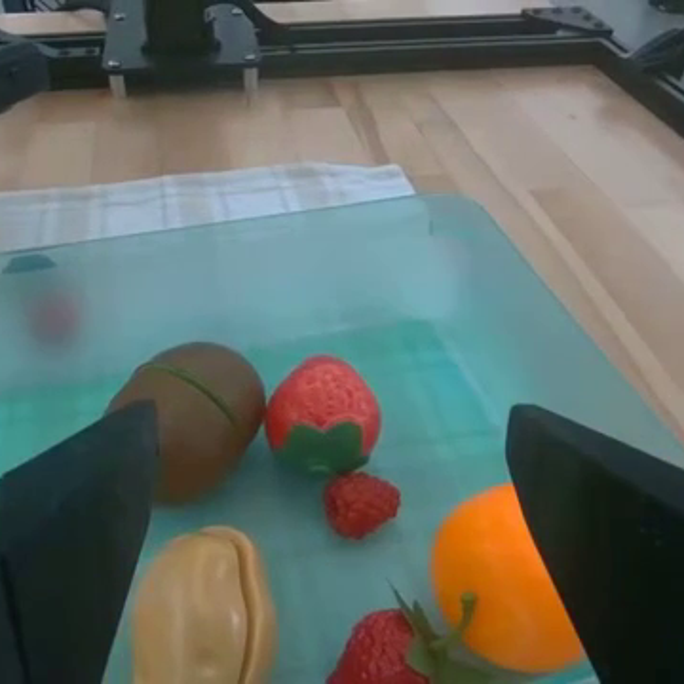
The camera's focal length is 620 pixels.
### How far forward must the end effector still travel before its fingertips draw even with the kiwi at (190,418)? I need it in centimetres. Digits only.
9

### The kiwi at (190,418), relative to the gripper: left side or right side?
left

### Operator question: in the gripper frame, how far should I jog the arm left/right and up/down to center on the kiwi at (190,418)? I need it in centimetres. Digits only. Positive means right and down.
[-4, 5]

